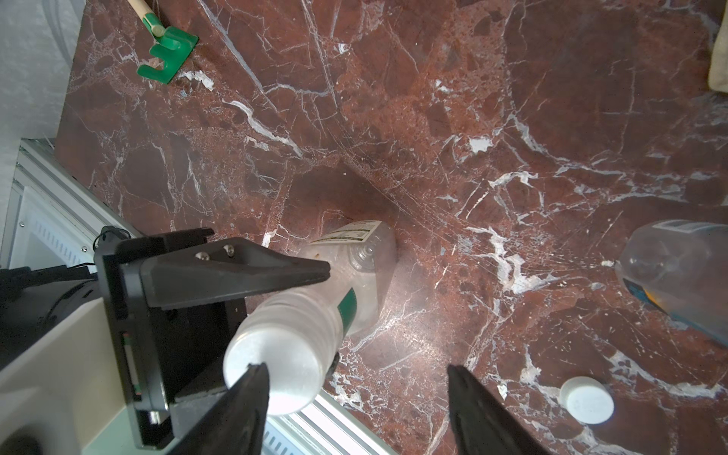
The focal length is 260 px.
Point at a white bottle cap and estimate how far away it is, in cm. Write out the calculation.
Location: (585, 397)
Edge pixels: (571, 415), (602, 385)
Size in pixels = sqrt((602 - 571)^2 + (415 - 385)^2) = 43 px
Physical size ≈ 4.1 cm
Distance = focal length * physical size / size in pixels = 260 * 4.1 / 43 = 24.8 cm
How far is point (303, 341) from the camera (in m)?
0.09
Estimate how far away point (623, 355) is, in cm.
24.7
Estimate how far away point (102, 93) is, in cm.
37.3
